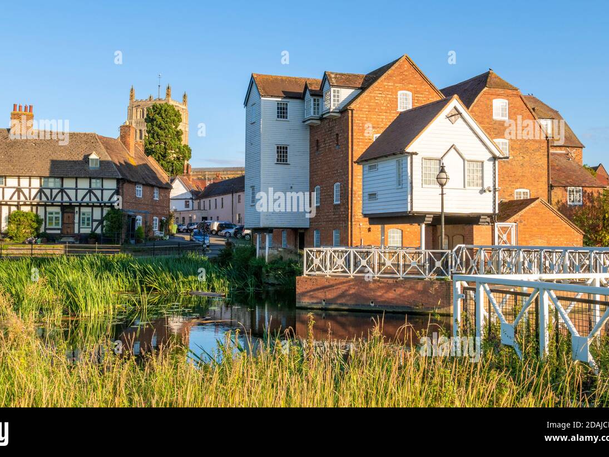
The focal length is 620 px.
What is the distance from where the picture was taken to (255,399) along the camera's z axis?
24.1 ft

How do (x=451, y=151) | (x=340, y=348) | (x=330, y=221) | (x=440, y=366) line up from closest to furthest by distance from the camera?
(x=440, y=366), (x=340, y=348), (x=451, y=151), (x=330, y=221)

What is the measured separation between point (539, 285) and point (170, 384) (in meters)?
5.64

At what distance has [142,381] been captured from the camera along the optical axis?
340 inches

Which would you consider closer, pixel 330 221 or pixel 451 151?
pixel 451 151

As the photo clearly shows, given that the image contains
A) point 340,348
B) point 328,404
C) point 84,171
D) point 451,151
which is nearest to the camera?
point 328,404

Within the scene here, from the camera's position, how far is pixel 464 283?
1349 cm

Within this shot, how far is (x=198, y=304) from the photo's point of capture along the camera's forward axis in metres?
24.7

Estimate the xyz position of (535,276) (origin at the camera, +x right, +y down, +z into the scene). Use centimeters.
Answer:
(441, 91, 1189)

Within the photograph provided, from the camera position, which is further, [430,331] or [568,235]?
[568,235]

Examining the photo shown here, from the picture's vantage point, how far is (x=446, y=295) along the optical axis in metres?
22.3

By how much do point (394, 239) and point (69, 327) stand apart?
60.6 feet

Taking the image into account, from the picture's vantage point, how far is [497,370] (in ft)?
29.3

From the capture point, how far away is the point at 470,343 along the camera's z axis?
10591 mm

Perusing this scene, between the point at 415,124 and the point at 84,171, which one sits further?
the point at 84,171

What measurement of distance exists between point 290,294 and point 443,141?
9.75 meters

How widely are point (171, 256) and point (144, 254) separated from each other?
8046 mm

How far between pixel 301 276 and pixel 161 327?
7234mm

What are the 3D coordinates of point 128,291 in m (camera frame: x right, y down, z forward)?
(-7.74, 2.79, 26.89)

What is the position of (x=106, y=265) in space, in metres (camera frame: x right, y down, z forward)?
(-9.37, 1.74, 28.88)

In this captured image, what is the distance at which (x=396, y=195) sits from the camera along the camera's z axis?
27.2 meters

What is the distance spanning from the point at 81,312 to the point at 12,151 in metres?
38.0

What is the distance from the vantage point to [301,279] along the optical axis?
24.5 meters
